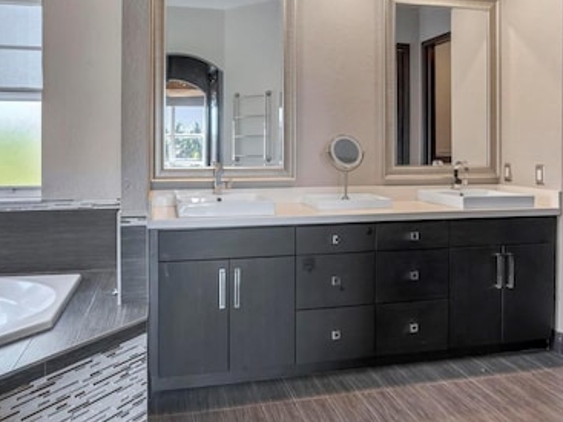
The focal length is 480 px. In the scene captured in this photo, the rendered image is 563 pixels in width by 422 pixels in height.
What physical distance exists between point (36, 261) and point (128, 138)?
101 cm

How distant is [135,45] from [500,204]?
2.23 m

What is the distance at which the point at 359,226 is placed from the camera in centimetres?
258

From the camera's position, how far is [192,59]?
2829 mm

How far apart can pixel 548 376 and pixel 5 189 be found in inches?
125

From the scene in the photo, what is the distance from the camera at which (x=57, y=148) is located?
104 inches

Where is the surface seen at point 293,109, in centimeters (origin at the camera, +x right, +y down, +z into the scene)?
(7, -65, 300)

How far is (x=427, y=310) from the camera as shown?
8.96 ft

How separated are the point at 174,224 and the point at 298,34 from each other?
150cm

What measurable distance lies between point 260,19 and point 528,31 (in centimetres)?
174

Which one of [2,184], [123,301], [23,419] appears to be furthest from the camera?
[2,184]

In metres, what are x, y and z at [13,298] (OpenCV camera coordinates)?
(-1.35, 0.43, 2.38)

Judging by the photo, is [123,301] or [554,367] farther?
[554,367]

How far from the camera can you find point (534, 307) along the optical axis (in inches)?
115

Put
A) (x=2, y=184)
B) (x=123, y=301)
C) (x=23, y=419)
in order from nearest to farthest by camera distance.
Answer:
(x=23, y=419) < (x=123, y=301) < (x=2, y=184)

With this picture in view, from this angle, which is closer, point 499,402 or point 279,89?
point 499,402

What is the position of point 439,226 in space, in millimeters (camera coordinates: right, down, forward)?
(876, 77, 2717)

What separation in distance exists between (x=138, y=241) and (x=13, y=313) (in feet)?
2.40

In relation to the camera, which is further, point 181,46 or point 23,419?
point 181,46

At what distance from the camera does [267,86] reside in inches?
117

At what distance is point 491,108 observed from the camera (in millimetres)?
3378

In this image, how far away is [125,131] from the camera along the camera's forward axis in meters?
2.16

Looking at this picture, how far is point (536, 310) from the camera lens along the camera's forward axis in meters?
2.93
